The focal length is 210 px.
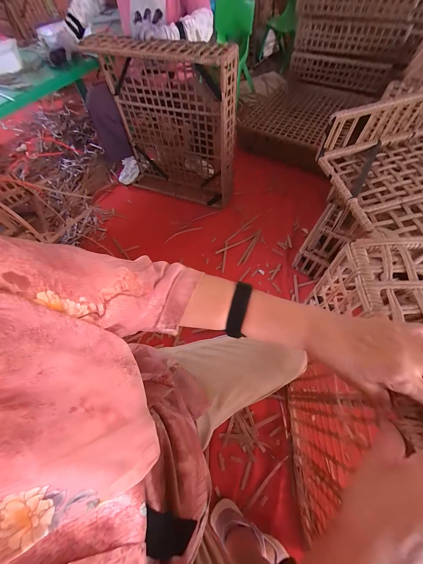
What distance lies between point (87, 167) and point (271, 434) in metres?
1.742

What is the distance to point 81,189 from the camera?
1313mm

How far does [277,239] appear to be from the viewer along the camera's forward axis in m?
1.125

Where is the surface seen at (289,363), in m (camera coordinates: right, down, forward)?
(0.139, 0.147, 0.384)

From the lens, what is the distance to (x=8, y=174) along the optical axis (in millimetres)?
1001

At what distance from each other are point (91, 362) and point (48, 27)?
5.560 feet

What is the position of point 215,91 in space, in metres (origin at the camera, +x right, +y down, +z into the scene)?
(0.017, -0.760, 0.857)

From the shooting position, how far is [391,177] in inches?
24.86

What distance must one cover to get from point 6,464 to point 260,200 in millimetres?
1364

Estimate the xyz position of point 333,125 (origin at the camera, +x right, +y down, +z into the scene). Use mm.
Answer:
(337, -431, 591)

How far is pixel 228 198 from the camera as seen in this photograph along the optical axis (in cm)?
122.4

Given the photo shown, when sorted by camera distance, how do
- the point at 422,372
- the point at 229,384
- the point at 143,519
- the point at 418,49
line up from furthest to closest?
the point at 418,49 → the point at 229,384 → the point at 422,372 → the point at 143,519

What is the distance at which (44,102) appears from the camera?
1.585m

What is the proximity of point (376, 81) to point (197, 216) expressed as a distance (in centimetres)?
143.9

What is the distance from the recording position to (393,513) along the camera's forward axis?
0.176 m

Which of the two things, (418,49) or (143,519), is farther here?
(418,49)

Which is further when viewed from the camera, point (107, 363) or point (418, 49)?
point (418, 49)

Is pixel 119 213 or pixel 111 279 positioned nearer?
pixel 111 279

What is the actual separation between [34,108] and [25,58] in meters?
0.702

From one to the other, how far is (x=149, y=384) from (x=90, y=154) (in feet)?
5.251

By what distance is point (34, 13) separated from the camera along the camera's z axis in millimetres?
1486

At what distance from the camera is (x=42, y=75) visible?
0.981 meters

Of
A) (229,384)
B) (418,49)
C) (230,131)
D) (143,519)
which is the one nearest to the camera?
(143,519)
